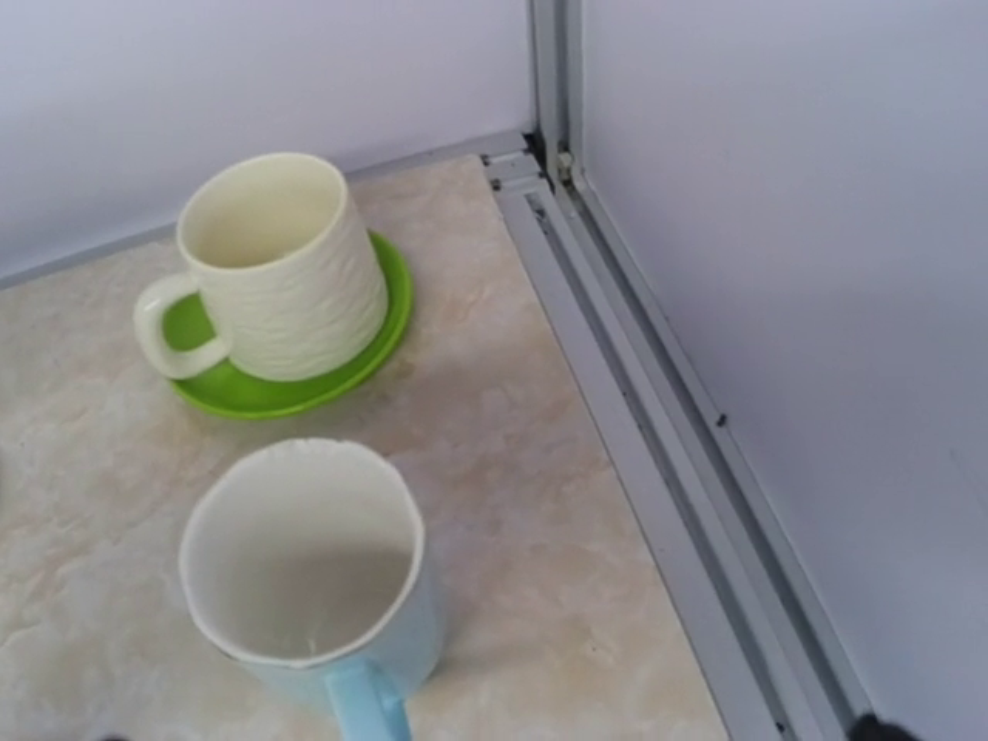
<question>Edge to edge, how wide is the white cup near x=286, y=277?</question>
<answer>Around 127 millimetres.</answer>
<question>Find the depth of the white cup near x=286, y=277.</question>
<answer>Around 367 millimetres.</answer>
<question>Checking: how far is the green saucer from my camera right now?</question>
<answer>Around 420 millimetres.</answer>
